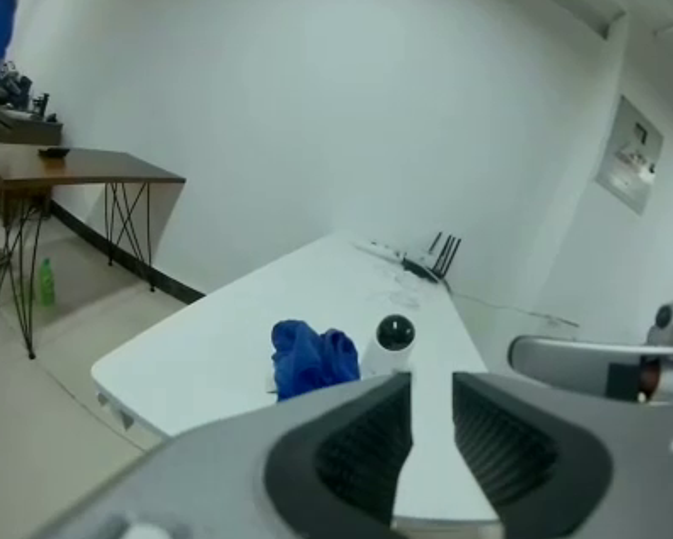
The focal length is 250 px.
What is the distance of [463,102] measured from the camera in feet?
3.215

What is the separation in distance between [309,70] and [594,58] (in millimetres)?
1647

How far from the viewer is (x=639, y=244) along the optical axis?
75.3 cm

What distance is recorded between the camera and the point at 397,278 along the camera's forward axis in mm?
930

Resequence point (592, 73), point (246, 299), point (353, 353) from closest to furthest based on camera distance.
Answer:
point (353, 353), point (246, 299), point (592, 73)

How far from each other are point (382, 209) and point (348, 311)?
75.8 cm

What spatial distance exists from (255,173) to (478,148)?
3.724 feet

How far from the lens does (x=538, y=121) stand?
2.940ft

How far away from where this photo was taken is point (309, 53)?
1065 millimetres

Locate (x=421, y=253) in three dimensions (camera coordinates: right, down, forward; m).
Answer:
(0.360, -0.068, 1.053)

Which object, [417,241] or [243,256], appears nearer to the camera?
[417,241]

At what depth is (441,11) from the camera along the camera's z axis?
2.816ft

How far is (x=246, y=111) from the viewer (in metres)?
1.202

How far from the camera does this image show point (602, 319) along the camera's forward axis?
91.2cm

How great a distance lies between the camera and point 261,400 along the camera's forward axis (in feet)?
1.010

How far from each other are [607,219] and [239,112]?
1.978m

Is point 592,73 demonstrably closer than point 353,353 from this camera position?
No

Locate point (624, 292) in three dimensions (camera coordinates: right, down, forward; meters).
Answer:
(1.573, 0.177, 0.842)

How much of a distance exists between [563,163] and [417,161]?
0.812 m

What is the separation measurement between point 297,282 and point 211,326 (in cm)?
27.8

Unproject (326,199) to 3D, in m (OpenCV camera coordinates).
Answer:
(-0.058, -0.344, 1.256)

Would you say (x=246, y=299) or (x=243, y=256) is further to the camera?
(x=243, y=256)

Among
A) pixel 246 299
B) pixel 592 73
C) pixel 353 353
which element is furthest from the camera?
pixel 592 73
